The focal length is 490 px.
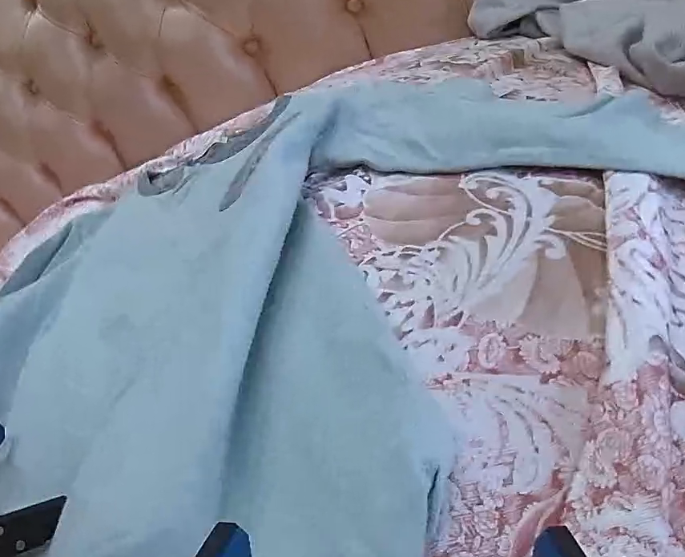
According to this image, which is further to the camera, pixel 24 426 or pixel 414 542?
pixel 24 426

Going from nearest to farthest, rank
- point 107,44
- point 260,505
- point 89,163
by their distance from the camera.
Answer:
point 260,505
point 107,44
point 89,163

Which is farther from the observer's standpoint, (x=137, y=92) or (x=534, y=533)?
(x=137, y=92)

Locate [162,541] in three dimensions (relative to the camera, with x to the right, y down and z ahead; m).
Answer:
(-0.061, 0.081, 0.136)

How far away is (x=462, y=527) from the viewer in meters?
0.130

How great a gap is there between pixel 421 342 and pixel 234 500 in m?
0.087

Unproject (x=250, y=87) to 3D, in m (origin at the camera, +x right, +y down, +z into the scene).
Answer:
(-0.129, -0.269, 0.645)

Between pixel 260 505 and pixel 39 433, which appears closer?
pixel 260 505

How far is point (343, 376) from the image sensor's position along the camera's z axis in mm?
173

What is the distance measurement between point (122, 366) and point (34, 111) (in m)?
0.659

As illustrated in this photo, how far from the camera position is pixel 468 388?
158mm

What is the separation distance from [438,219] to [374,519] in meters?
0.142

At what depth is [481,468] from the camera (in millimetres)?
139

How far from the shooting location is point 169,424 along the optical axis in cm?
17.1

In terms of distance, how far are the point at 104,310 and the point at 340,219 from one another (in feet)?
0.477

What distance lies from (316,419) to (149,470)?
64mm

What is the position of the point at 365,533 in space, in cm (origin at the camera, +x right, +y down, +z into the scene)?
(0.6, 7.4, 13.1)

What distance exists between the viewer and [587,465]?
128 mm

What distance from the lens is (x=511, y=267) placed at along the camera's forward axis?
0.192 metres

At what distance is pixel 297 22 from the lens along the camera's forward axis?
23.17 inches

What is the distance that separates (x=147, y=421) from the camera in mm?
177

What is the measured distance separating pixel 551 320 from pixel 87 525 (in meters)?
0.185

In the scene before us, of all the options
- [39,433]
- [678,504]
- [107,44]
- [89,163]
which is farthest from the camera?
[89,163]
